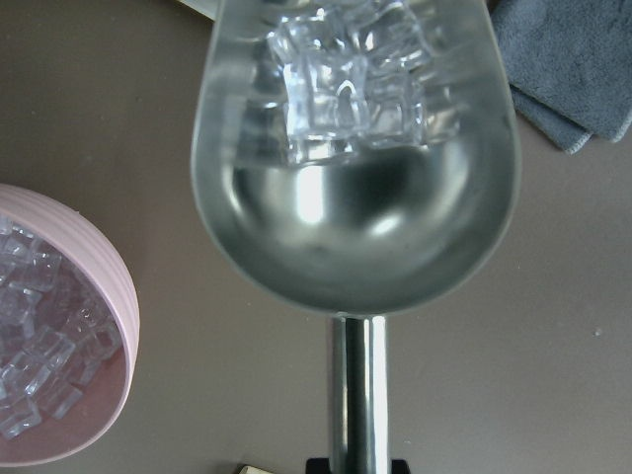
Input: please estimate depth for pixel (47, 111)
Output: 12.1 in or so.
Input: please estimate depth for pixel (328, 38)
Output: 5.9 in or so.
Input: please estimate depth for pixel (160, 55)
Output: 11.6 in or so.
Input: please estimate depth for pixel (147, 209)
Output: 13.3 in or so.
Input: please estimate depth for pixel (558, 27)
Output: 11.1 in or so.
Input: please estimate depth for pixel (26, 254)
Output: 12.1 in or so.
